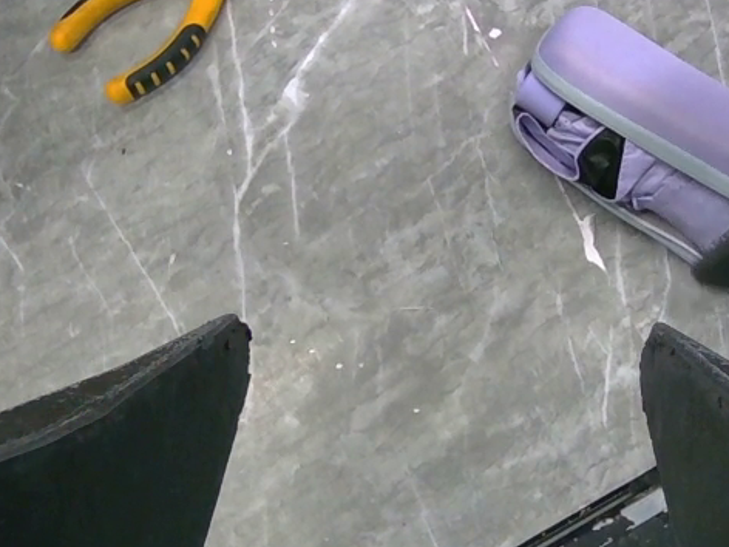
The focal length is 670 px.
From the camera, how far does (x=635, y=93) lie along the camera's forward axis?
298 mm

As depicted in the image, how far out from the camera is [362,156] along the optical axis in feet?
1.190

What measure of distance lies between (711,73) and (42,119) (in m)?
0.375

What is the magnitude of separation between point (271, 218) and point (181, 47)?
0.100 m

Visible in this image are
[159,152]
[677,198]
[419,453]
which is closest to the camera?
[677,198]

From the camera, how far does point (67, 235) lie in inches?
13.96

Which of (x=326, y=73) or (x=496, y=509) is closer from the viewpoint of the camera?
(x=496, y=509)

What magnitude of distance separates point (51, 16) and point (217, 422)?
12.79 inches

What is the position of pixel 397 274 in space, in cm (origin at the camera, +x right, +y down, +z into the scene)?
(1.9, 0.0, 35.0)

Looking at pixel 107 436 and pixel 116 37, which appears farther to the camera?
pixel 116 37

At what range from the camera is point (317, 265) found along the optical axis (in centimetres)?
35.1

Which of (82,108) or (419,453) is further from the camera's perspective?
(82,108)

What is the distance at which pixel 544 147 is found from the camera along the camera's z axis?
328 millimetres

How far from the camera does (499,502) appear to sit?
326 millimetres

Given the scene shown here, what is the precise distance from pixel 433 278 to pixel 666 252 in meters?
0.132

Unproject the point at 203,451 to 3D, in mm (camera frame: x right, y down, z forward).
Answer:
(-29, 33, 129)

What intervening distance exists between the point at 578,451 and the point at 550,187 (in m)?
0.142

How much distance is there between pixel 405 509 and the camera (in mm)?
327

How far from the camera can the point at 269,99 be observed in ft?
1.212

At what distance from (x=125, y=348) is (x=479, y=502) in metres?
0.187

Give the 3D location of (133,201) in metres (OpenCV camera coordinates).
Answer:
(-0.114, -0.037, 0.358)

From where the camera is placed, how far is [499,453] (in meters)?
0.331

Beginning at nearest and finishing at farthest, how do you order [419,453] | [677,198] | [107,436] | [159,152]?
1. [107,436]
2. [677,198]
3. [419,453]
4. [159,152]
